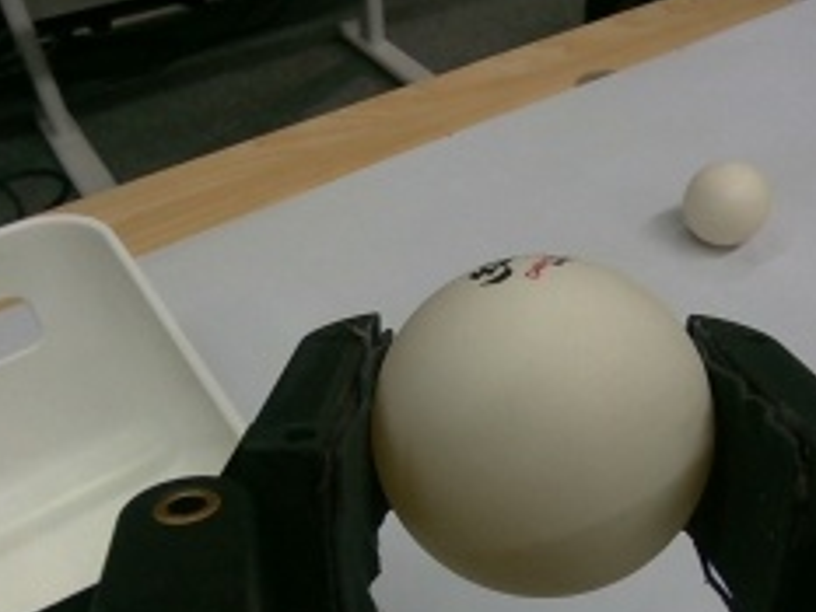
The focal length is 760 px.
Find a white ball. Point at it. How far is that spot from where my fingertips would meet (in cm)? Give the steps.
Where the fingertips would meet: at (526, 404), depth ≈ 11.4 cm
White ball: at (726, 194), depth ≈ 35.1 cm
Forward = object depth - fingertip depth = 35.1 - 11.4 = 23.7 cm
Right of the fingertips ≈ 11.3 cm
Down from the fingertips ≈ -8.2 cm
Distance = √(forward² + right² + down²) = √(23.7² + 11.3² + (-8.2)²) = 27.5 cm
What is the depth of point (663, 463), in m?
0.071
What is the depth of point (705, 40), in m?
0.538
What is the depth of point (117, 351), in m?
0.258
